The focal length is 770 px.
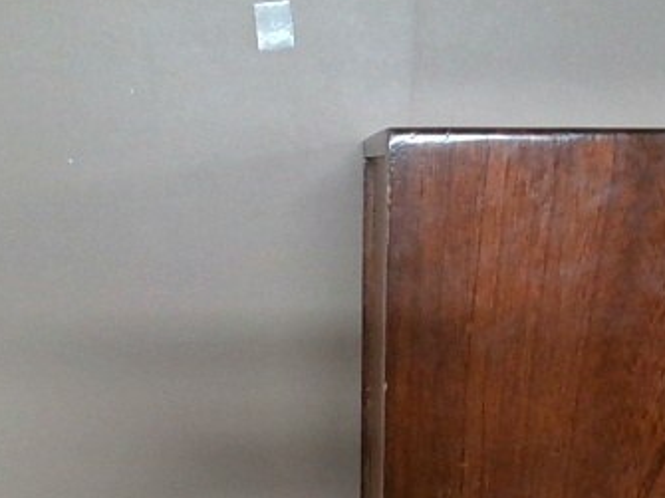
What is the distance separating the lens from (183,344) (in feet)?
1.821

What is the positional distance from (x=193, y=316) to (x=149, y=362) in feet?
0.156

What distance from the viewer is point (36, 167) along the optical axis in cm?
54.0

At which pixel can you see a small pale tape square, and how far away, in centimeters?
(274, 28), 53.5 centimeters

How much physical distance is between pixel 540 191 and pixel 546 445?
0.116 metres

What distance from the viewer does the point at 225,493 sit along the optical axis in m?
0.567

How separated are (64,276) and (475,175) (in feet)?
1.095

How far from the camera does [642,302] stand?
34.4 centimetres

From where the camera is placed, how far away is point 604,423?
35.0 centimetres

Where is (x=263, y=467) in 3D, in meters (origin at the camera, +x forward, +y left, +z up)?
(0.566, 0.053, -0.165)

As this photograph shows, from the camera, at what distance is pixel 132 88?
1.761 ft

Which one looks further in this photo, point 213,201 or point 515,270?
point 213,201

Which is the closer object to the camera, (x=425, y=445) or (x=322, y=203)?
(x=425, y=445)

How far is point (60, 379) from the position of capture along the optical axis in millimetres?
555

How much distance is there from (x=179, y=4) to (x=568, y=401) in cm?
36.2

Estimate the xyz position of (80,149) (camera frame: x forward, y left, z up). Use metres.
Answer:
(0.540, 0.175, 0.068)

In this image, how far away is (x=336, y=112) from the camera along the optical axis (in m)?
0.541
